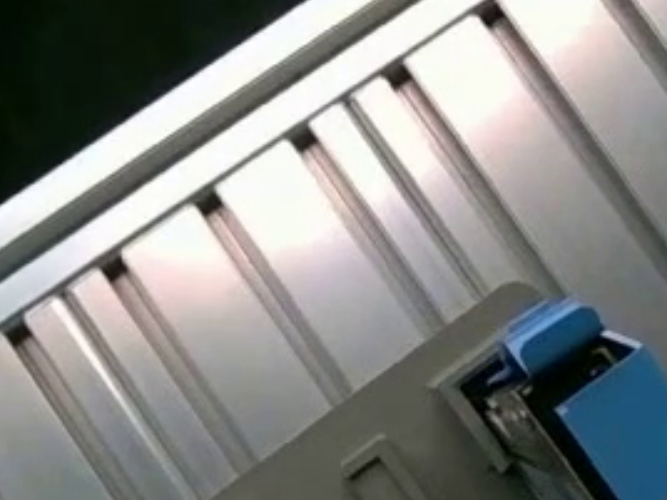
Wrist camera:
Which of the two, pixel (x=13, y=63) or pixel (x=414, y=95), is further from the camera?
pixel (x=13, y=63)

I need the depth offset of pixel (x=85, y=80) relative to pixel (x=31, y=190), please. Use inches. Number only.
35.0

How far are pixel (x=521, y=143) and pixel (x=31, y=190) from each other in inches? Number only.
6.8

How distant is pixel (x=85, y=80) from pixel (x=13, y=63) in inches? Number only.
3.6

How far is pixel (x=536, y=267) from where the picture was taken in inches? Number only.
13.3

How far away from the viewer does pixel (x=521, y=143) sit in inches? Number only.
13.6

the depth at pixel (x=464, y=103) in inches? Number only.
13.8

